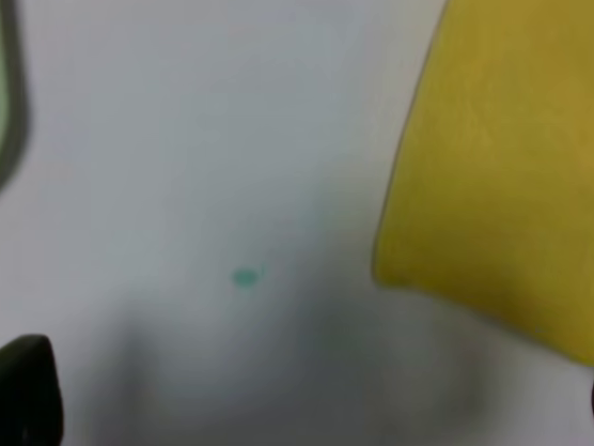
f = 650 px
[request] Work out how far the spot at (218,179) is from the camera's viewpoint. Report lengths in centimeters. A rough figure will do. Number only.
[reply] 23
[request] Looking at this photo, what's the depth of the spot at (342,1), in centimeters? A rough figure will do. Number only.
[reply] 25
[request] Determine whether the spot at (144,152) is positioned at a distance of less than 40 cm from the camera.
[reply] yes
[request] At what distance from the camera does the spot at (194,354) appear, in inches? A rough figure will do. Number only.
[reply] 9
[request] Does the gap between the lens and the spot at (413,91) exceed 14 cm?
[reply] yes
